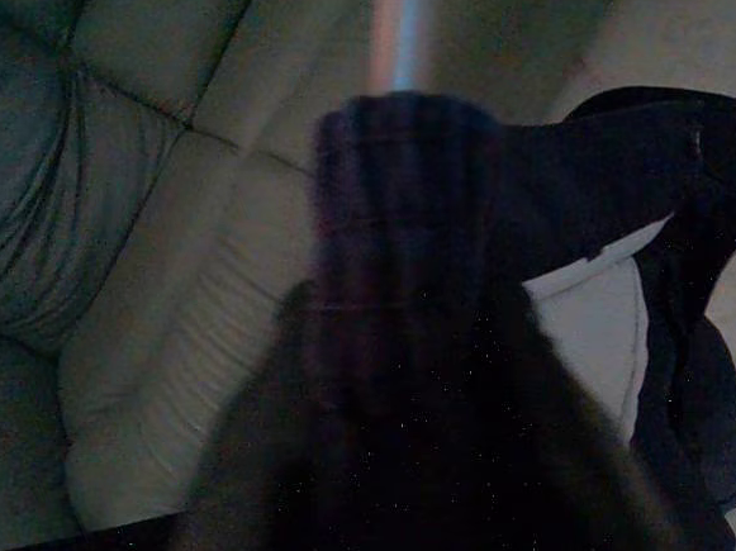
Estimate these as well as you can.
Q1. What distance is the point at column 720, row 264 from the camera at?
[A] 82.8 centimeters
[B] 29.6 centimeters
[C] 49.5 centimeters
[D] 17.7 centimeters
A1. D

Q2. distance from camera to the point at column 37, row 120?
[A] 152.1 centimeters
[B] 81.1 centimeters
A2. B

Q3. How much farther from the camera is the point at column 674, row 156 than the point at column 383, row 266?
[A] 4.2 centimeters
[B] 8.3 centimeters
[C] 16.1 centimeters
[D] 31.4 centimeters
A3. B

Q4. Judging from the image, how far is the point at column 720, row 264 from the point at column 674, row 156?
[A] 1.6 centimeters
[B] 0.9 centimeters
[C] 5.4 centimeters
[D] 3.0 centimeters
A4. C

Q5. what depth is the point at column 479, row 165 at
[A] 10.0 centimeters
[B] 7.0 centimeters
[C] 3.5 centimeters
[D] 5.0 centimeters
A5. B

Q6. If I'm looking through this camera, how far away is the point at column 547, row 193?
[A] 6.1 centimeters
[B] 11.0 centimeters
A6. B

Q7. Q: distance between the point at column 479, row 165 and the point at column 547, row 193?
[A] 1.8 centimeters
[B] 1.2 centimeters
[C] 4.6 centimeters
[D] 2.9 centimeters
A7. C

